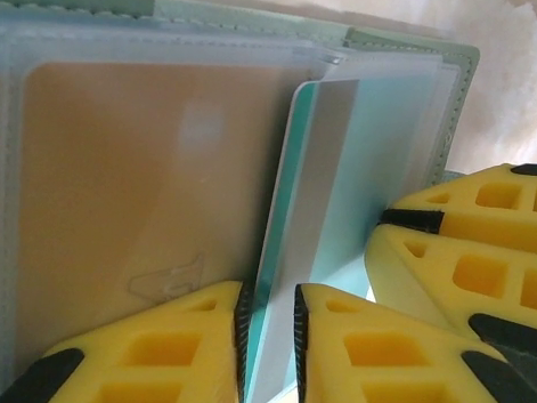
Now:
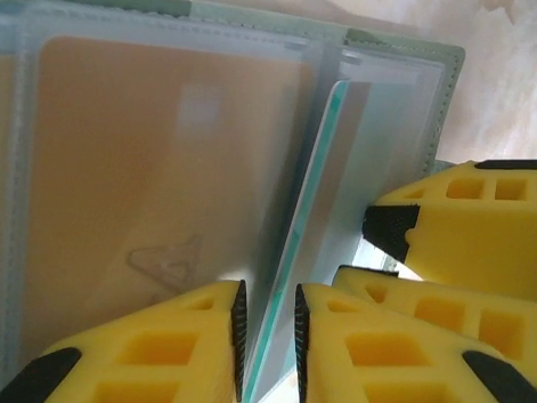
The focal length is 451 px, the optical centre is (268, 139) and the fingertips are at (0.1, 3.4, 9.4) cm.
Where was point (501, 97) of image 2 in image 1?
[523, 101]
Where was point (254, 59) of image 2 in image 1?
[245, 69]
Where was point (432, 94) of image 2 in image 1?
[446, 99]
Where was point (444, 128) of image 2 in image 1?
[455, 136]
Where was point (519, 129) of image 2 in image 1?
out of view
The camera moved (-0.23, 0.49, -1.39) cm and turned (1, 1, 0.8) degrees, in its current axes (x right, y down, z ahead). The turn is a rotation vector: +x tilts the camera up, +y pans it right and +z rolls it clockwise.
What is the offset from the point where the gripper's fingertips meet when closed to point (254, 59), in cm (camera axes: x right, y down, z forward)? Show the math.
Same point in image 1: (245, 69)
Lens distortion: small
Without the rotation = (245, 69) rotated by (-1, -1, -0.8) degrees = (236, 77)
Disparity in x = 236 - 254 = -18 px
Pixels from centre = 236 - 268 = -32 px
Depth = (focal length * move right - pixels from centre * move ahead) / disparity = (451 * (-0.23) - (-32) * (-1.39)) / (-18) = (-103.73 - 44.48) / (-18) = -148.21 / (-18) = 8.2 cm
Right of the camera = (x - centre x) * depth / focal length = (254 - 268) * 8.2 / 451 = -0.3 cm
Down from the camera = (y - centre y) * depth / focal length = (59 - 139) * 8.2 / 451 = -1.5 cm
Offset = (right, down, depth) - fingertips = (-0.3, -1.5, 8.2) - (0.1, 3.4, 9.4) = (-0.4, -4.9, -1.2) cm
Would the fingertips close on that exact spot? no
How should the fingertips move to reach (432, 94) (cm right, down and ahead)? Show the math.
Same point in image 1: (446, 99)
Lens distortion: small
Without the rotation = (446, 99) rotated by (-1, -1, -0.8) degrees = (436, 105)
Disparity in y = 105 - 94 = 11 px
Pixels from centre = 105 - 139 = -34 px
Depth = (focal length * move down - pixels from centre * move ahead) / disparity = (451 * 0.49 - (-34) * (-1.39)) / 11 = (220.99 - 47.26) / 11 = 173.73 / 11 = 15.8 cm
Right of the camera = (x - centre x) * depth / focal length = (432 - 268) * 15.8 / 451 = 5.7 cm
Down from the camera = (y - centre y) * depth / focal length = (94 - 139) * 15.8 / 451 = -1.6 cm
Offset = (right, down, depth) - fingertips = (5.7, -1.6, 15.8) - (0.1, 3.4, 9.4) = (5.6, -5.0, 6.4) cm
Would the fingertips close on that exact spot? no
